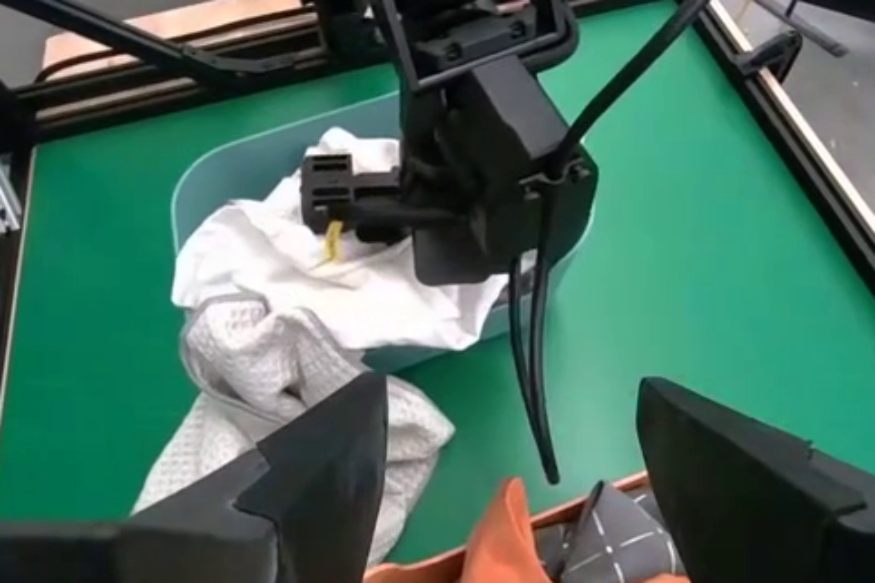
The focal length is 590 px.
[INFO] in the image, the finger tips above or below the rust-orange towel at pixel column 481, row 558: above
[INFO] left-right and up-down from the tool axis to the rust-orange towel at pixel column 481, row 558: 0 centimetres left, then 18 centimetres down
